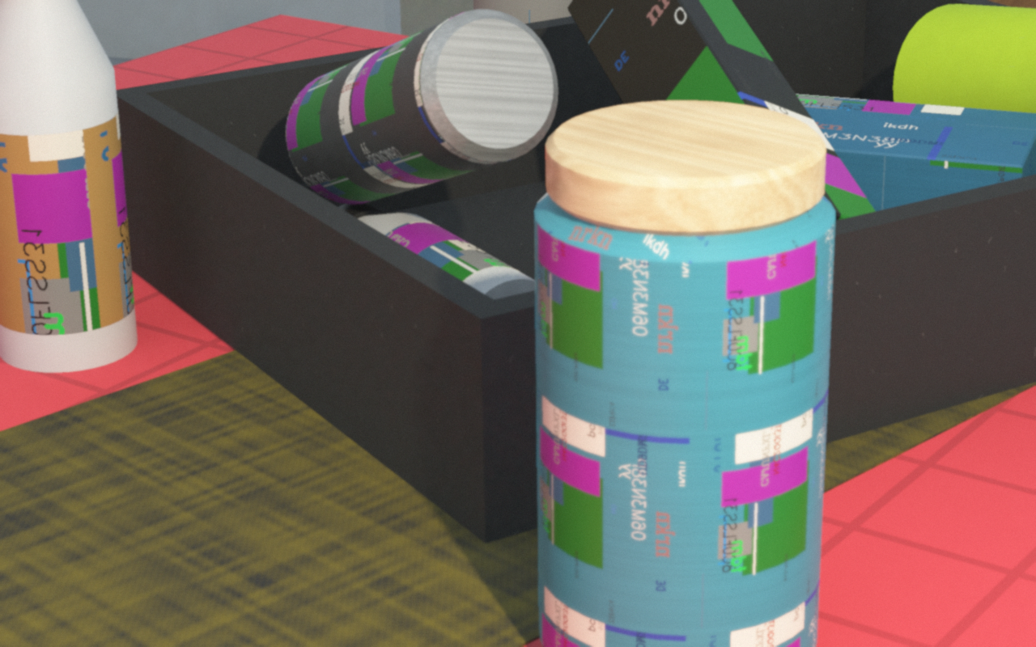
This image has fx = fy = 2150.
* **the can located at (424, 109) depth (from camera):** 73.0 centimeters
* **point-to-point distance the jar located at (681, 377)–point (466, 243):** 27.0 centimeters
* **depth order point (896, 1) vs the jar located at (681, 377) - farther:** Point (896, 1)
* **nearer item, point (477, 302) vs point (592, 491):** Point (592, 491)
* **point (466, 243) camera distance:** 79.4 centimeters
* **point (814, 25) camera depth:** 104.7 centimeters
